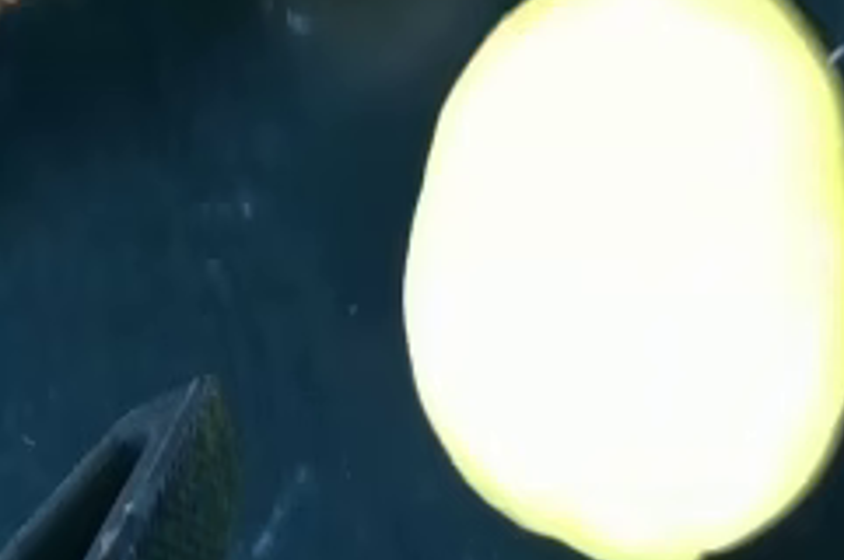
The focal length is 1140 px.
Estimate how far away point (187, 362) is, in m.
0.20
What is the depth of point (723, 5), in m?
0.14
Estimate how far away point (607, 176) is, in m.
0.14
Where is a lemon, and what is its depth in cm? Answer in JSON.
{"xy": [639, 232], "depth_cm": 13.8}
